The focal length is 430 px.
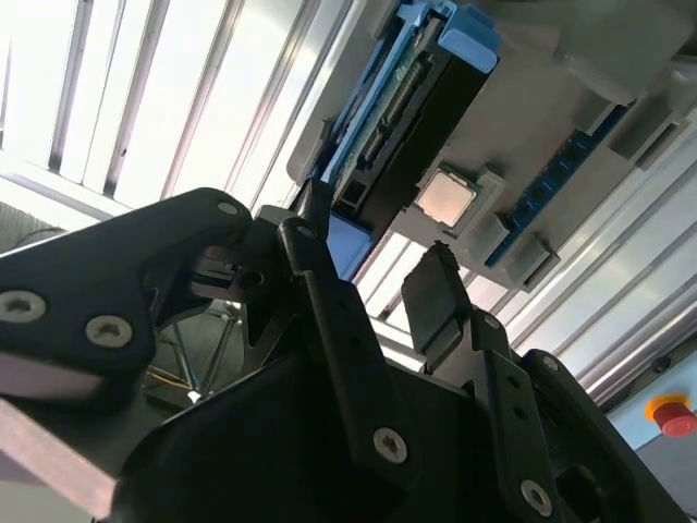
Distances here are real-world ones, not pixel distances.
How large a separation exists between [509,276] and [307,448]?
29.4cm

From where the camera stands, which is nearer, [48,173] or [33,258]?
[33,258]

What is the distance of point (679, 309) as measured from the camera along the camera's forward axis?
1.198 ft

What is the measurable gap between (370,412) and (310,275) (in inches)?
1.39

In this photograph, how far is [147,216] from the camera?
0.292ft

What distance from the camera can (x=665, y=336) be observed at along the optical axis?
14.93 inches

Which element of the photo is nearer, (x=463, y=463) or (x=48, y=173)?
(x=463, y=463)

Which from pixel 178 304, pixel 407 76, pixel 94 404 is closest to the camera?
pixel 94 404

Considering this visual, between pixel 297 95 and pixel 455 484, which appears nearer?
pixel 455 484

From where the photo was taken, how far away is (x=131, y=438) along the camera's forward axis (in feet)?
0.201

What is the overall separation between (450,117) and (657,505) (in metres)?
0.110

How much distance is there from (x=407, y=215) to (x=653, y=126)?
16.1 centimetres

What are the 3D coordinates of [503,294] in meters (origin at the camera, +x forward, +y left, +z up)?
(0.362, -0.132, -0.030)

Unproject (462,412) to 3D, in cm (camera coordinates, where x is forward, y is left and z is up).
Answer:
(8.8, -2.4, -3.1)

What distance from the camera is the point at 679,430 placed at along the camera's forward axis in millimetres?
362

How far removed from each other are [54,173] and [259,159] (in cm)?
15.4

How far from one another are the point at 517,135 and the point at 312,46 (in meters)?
0.145

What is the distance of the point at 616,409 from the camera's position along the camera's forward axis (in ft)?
1.284

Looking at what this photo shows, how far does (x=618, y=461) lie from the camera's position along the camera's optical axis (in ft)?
0.293

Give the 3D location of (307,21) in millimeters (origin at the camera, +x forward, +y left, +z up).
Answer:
(261, 24, 145)

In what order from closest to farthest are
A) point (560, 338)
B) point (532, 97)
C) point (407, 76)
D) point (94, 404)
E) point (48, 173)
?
point (94, 404), point (407, 76), point (532, 97), point (48, 173), point (560, 338)

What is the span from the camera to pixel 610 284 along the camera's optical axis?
354 mm

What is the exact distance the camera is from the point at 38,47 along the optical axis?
10.75 inches
